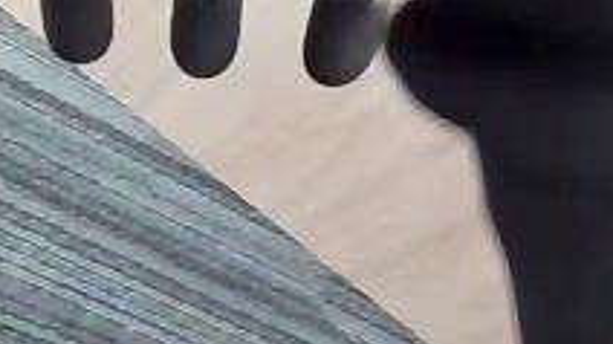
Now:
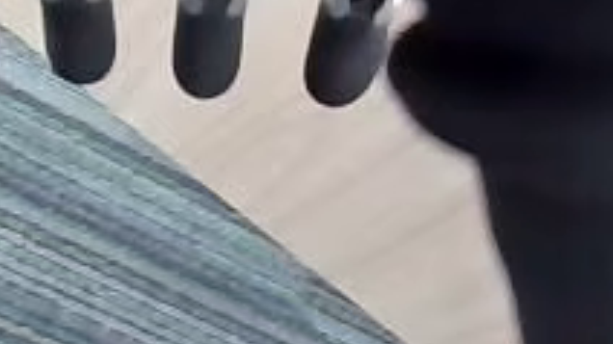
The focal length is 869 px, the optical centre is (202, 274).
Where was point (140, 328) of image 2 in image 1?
[162, 329]
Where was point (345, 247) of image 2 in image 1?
[369, 250]
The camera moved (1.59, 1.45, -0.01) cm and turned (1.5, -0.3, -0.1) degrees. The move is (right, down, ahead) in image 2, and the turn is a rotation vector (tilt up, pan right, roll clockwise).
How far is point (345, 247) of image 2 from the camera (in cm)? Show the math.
Same point in image 1: (369, 250)
Lens distortion: small
Without the rotation = (369, 250) rotated by (-1.5, 0.3, 0.1) degrees = (374, 273)
Parallax in x = 374 - 345 = 29 px
Pixels from centre = 374 - 202 = 172 px
Depth = (focal length * move right - pixels from centre * move ahead) / parallax = (869 * 1.59 - 172 * (-0.01)) / 29 = (1381.71 - (-1.72)) / 29 = 1383.43 / 29 = 47.7 cm
